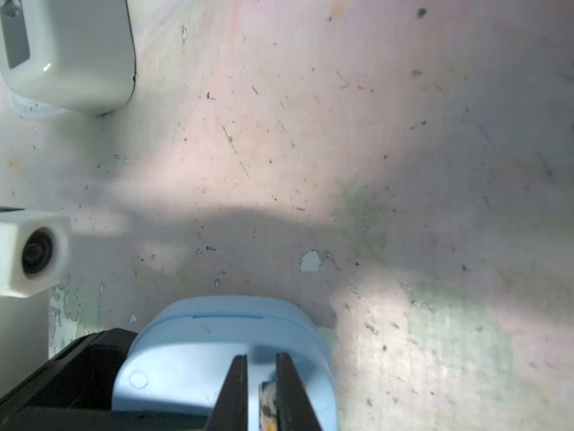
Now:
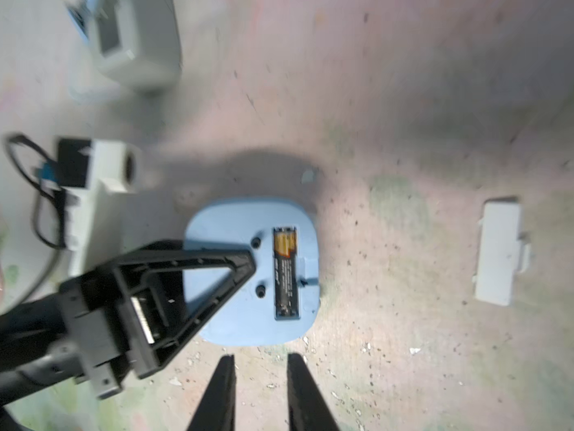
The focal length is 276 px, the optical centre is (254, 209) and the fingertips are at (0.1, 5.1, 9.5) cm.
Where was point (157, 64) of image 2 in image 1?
[93, 78]
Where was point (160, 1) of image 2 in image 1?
out of view
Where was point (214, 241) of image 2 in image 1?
[159, 399]
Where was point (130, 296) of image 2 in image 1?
out of view
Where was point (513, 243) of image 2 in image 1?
out of view
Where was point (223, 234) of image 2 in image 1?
[174, 388]
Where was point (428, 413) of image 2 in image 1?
out of view
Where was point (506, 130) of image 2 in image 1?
out of view
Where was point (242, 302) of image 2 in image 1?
out of view
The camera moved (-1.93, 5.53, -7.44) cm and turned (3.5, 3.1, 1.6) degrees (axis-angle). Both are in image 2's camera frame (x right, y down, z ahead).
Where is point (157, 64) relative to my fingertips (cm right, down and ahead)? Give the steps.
In image 1: (93, 78)
Lens distortion: small
Without the rotation = (93, 78) rotated by (-3.5, -3.1, -1.6) degrees = (74, 99)
Disparity in x = 74 - 157 = -83 px
Pixels from centre = 74 - 254 = -180 px
Depth = (focal length * move right - pixels from centre * move ahead) / disparity = (276 * (-1.93) - (-180) * (-7.44)) / (-83) = (-532.68 - 1339.2) / (-83) = -1871.88 / (-83) = 22.6 cm
Right of the camera: about -7.9 cm
Down from the camera: about -11.0 cm
From the fingertips = (right, down, depth) - fingertips = (-7.9, -11.0, 22.6) - (0.1, 5.1, 9.5) = (-8.0, -16.1, 13.1) cm
Between the fingers? no
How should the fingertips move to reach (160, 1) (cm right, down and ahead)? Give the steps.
In image 1: out of view, so can't triangulate
Estimated depth: about 23.2 cm
Right of the camera: about -8.0 cm
Down from the camera: about -16.4 cm
From the fingertips = (right, down, depth) - fingertips = (-8.0, -16.4, 23.2) - (0.1, 5.1, 9.5) = (-8.1, -21.5, 13.7) cm
Between the fingers? no
